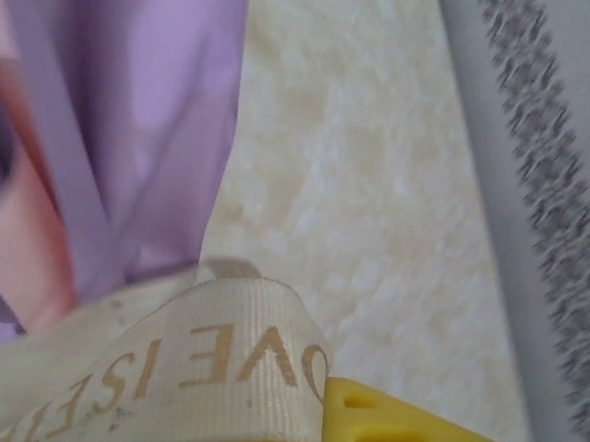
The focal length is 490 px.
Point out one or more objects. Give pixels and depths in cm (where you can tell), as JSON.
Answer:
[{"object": "cream-beige printed ribbon", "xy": [115, 382]}, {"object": "paper", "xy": [153, 69], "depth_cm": 14.8}, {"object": "bench", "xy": [351, 169], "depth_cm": 39.1}]

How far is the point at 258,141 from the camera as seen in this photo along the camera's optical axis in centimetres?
31.9

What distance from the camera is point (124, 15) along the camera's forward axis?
14.0 centimetres

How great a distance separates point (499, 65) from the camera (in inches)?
23.50

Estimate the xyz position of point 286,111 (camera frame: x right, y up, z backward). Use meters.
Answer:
(-0.005, 0.077, -0.346)

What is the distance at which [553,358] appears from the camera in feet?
1.83

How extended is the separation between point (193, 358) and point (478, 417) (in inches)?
18.58

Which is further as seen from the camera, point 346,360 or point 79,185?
point 346,360

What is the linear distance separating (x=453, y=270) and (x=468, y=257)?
0.04m

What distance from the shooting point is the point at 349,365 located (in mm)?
341

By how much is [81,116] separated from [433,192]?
1.301ft

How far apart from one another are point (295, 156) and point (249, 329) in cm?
28.1

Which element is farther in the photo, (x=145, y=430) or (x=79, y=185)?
(x=79, y=185)

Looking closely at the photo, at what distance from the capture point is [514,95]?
58.6cm

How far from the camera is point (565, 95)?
1.795 ft

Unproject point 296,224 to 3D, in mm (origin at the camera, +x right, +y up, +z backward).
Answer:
(2, -2, -331)

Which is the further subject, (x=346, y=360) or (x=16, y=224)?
(x=346, y=360)

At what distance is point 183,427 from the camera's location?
0.06m
